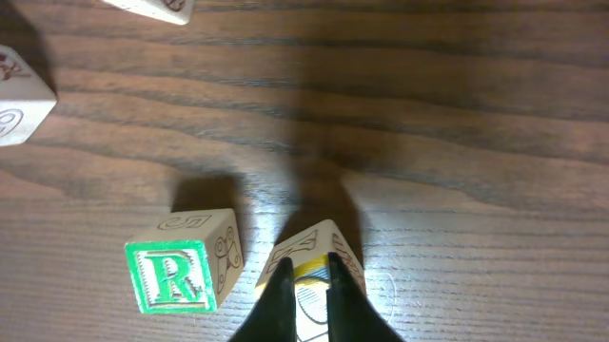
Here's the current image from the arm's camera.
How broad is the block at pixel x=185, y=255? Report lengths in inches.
1.7

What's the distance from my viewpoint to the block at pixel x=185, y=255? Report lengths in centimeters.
10.3

